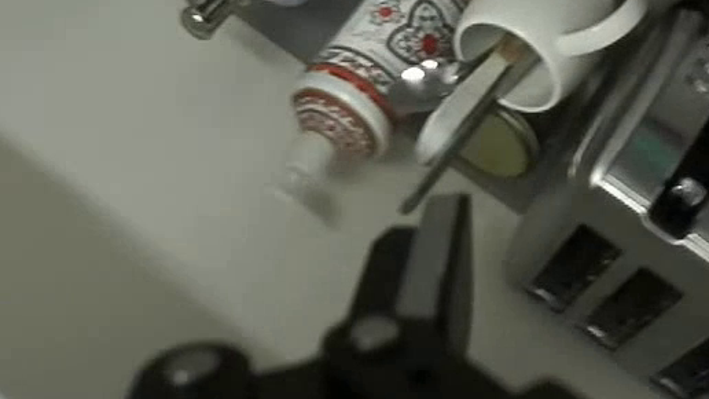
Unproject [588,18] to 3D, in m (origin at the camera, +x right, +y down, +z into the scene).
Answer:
(0.154, -0.120, 0.649)

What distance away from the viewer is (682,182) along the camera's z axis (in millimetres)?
617

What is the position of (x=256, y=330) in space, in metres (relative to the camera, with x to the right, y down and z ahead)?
(-0.072, 0.100, 0.821)

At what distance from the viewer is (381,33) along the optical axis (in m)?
0.756

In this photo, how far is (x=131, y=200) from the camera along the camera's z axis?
852mm

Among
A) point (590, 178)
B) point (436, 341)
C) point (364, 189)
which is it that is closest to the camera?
point (436, 341)

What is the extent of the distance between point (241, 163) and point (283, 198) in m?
0.047

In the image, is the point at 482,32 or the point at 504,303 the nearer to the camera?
the point at 482,32

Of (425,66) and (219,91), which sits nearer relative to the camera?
(425,66)

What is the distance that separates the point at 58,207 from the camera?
0.846 metres

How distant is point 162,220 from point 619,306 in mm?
366

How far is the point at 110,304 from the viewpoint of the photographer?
818 mm

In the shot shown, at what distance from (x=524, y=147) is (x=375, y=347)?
669 mm

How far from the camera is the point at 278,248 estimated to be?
0.846 m

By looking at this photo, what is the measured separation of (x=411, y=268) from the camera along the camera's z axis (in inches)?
5.37

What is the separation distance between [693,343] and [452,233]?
24.76 inches

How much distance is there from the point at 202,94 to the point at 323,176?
0.429 ft

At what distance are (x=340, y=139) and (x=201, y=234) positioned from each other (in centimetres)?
15.2

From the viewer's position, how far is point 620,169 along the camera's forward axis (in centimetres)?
61.8

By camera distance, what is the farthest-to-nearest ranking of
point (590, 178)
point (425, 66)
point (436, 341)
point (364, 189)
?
1. point (364, 189)
2. point (425, 66)
3. point (590, 178)
4. point (436, 341)

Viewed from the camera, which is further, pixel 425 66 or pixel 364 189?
pixel 364 189

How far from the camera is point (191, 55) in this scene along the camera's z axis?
90.3 cm

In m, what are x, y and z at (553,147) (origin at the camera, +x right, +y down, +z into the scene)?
(0.158, -0.041, 0.793)
